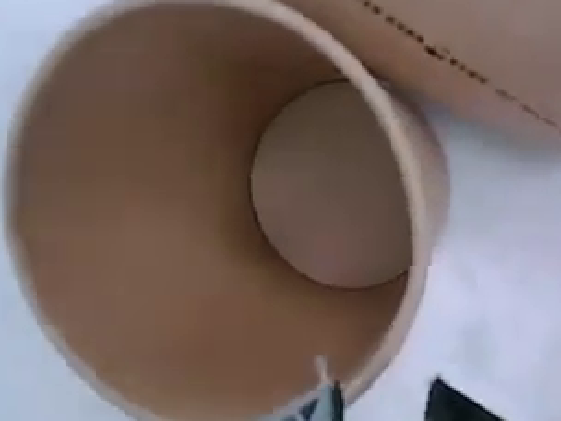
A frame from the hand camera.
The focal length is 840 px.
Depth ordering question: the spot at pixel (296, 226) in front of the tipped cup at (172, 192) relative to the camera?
no

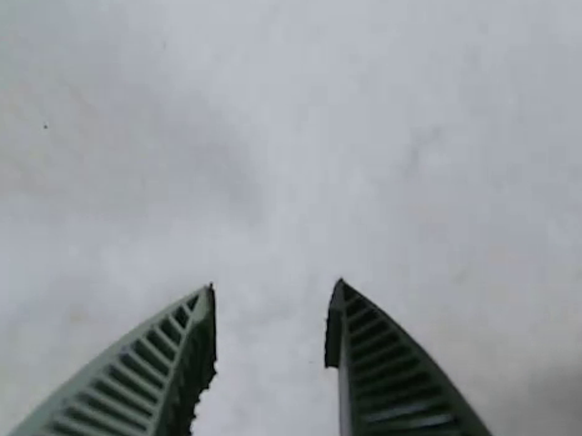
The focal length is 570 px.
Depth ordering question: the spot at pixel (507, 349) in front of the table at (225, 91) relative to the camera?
no

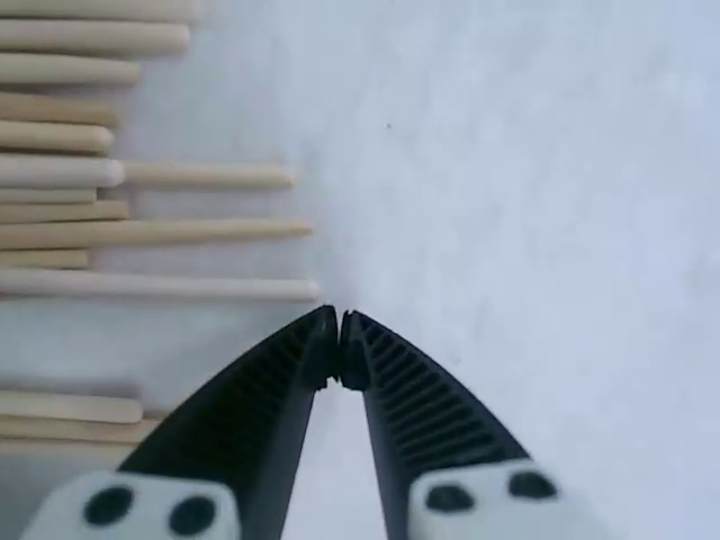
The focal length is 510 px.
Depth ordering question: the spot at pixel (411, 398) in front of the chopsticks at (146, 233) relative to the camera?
yes

